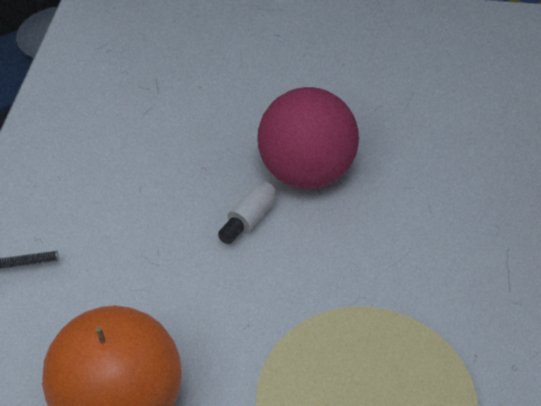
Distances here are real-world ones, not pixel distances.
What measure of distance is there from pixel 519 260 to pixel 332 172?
0.362 ft

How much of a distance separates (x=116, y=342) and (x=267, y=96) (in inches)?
9.03

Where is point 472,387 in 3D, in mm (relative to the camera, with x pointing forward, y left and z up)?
(411, -96, -88)

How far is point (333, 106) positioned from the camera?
464mm

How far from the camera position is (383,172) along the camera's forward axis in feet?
1.657

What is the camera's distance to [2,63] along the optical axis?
1633 mm

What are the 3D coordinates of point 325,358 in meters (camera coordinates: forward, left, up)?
(0.422, -0.027, -0.076)

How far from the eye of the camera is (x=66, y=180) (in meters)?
0.504

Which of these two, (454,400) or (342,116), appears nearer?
(454,400)

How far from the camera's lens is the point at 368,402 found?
40.7 cm

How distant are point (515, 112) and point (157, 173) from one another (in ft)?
0.730

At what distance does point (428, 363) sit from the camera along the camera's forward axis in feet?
1.377

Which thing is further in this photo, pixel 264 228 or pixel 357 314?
pixel 264 228

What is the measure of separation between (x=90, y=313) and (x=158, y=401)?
1.95 inches

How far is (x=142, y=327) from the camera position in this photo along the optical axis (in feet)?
1.240

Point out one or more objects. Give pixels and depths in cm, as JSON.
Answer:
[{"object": "ball", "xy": [308, 138], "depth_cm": 45.6}]

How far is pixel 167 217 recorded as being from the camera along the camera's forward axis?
0.485m

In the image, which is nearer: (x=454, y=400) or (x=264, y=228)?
(x=454, y=400)
